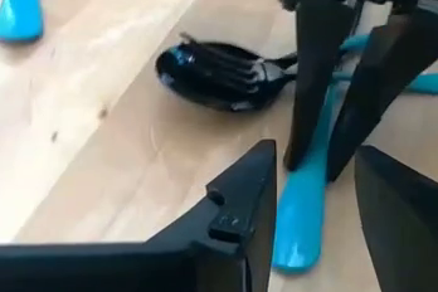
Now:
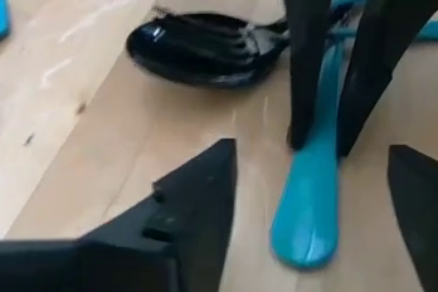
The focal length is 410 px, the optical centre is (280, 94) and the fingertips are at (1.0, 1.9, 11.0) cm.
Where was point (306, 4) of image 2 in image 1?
[318, 52]
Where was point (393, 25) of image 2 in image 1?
[388, 77]
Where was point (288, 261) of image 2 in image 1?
[278, 267]
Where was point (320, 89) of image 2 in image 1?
[318, 123]
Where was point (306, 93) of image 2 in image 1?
[306, 125]
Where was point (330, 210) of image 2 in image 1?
[316, 225]
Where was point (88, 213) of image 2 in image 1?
[103, 211]
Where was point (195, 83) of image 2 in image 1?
[208, 104]
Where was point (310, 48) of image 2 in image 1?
[315, 89]
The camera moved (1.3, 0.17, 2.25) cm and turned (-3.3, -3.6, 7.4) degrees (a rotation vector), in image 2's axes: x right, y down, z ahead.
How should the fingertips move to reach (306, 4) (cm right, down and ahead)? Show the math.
Same point in image 1: (318, 52)
Lens distortion: small
Corrected for the turn = (318, 52) rotated by (3.3, 3.6, -7.4) degrees = (337, 21)
Shift in x = 337 − 306 = 31 px
Pixels from centre = 337 − 280 = 57 px
Depth = (focal length × move right − pixels from centre × move ahead) ÷ shift = (410 × 1.3 − 57 × 2.25) ÷ 31 = (533 − 128.25) ÷ 31 = 404.75 ÷ 31 = 13.1 cm
Right of the camera = (x − centre x) × depth ÷ focal length = (306 − 280) × 13.1 ÷ 410 = 0.8 cm
Down from the camera = (y − centre y) × depth ÷ focal length = (4 − 94) × 13.1 ÷ 410 = -2.9 cm
Offset = (right, down, depth) − fingertips = (0.8, -2.9, 13.1) − (1.0, 1.9, 11.0) = (-0.2, -4.8, 2.1) cm
Between the fingers? no
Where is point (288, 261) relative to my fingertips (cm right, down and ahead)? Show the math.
Same point in image 1: (278, 267)
Lens distortion: small
Corrected for the turn = (278, 267) rotated by (3.3, 3.6, -7.4) degrees = (324, 238)
Shift in x = 324 − 288 = 36 px
Pixels from centre = 324 − 280 = 44 px
Depth = (focal length × move right − pixels from centre × move ahead) ÷ shift = (410 × 1.3 − 44 × 2.25) ÷ 36 = (533 − 99) ÷ 36 = 434 ÷ 36 = 12.1 cm
Right of the camera = (x − centre x) × depth ÷ focal length = (288 − 280) × 12.1 ÷ 410 = 0.2 cm
Down from the camera = (y − centre y) × depth ÷ focal length = (261 − 94) × 12.1 ÷ 410 = 4.9 cm
Offset = (right, down, depth) − fingertips = (0.2, 4.9, 12.1) − (1.0, 1.9, 11.0) = (-0.8, 3.0, 1.1) cm
Between the fingers? no
